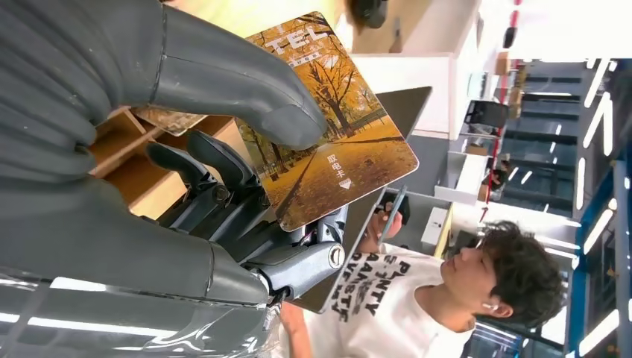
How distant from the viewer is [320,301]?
0.231 meters

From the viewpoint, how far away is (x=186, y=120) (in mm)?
217

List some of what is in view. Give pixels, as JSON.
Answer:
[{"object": "card", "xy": [335, 149]}]
